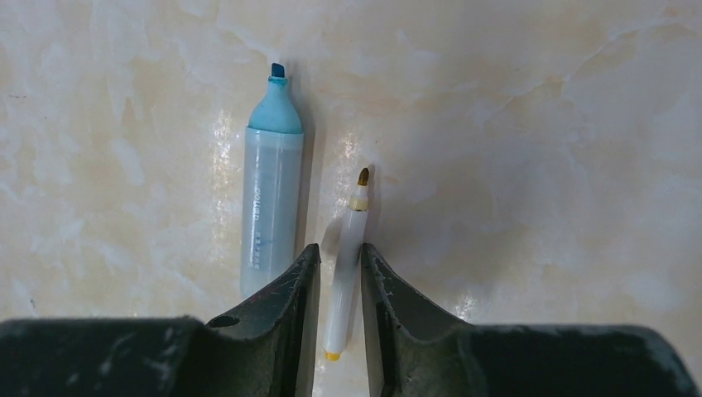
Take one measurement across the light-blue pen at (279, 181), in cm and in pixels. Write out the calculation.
Actual span ≈ 2.3 cm
Edge pixels: (243, 180), (299, 182)
Span in pixels = √((299 − 243)² + (182 − 180)²) = 56 px
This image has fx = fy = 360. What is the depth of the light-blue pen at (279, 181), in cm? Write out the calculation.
Distance from the camera = focal length × actual span ÷ span in pixels = 360 × 2.3 ÷ 56 = 14.8 cm
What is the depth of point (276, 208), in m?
0.14
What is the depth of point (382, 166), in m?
0.14
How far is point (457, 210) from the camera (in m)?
0.14
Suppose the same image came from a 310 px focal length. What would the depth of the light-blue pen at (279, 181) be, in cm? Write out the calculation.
Distance from the camera = focal length × actual span ÷ span in pixels = 310 × 2.3 ÷ 56 = 12.7 cm
